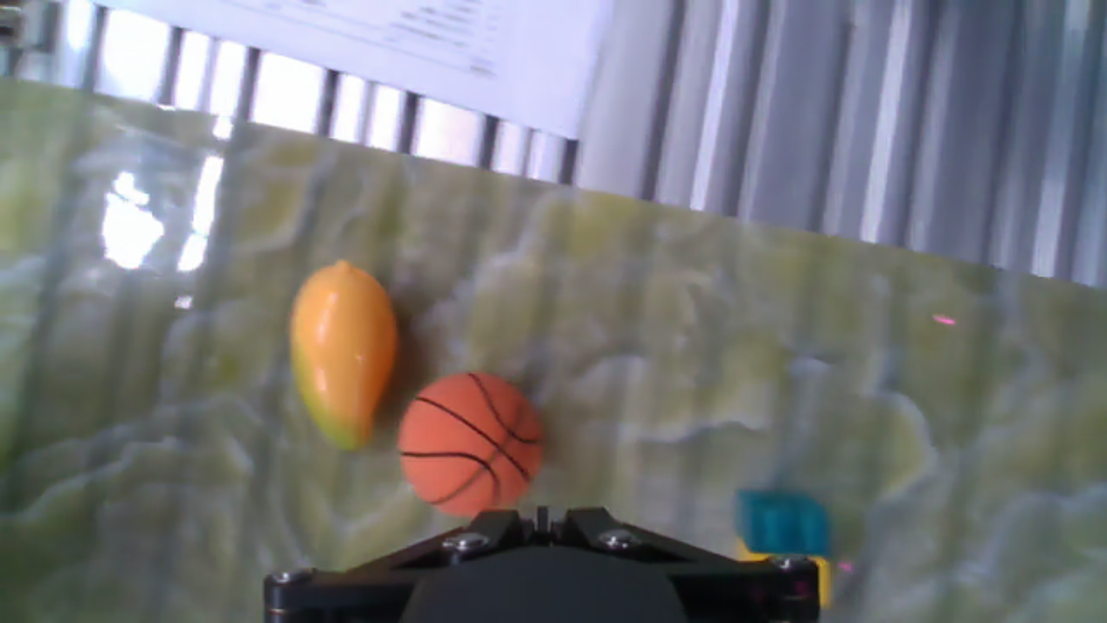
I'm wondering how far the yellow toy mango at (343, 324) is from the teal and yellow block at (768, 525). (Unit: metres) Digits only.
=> 0.202
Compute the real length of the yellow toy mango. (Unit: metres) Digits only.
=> 0.083
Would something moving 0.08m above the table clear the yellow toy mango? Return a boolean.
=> True
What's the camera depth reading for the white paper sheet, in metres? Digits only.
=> 0.376
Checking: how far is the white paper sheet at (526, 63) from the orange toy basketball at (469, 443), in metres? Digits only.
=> 0.184
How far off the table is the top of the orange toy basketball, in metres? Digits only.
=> 0.059
